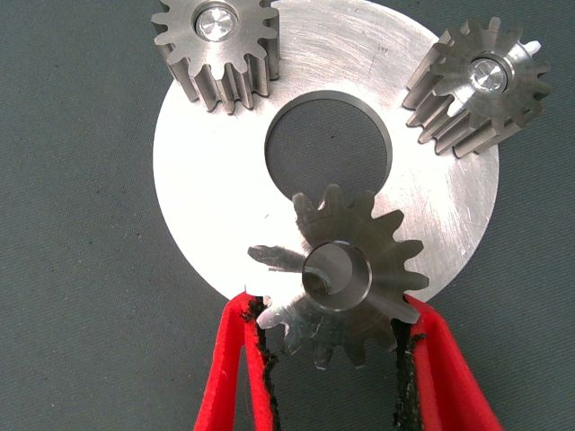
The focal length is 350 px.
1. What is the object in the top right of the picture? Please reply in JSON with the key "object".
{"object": "metal gear"}
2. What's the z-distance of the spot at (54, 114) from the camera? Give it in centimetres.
13.9
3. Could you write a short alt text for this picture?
Red gripper fingers hold a metal gear above a round silver plate that has two more gears on it.
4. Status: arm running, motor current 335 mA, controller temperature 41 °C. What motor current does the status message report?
The status message reports a motor current of 335 mA.
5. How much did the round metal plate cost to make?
I can't tell what the plate cost from a photo.
